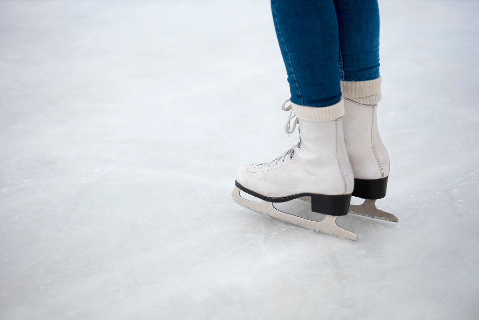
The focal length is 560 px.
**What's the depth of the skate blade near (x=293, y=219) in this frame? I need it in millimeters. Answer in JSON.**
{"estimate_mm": 1190}

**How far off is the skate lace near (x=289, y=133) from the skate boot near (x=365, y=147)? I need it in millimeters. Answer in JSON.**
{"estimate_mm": 165}

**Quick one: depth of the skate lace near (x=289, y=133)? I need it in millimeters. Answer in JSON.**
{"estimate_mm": 1199}

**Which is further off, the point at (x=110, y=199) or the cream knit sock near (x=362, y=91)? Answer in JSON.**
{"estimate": "point at (x=110, y=199)"}

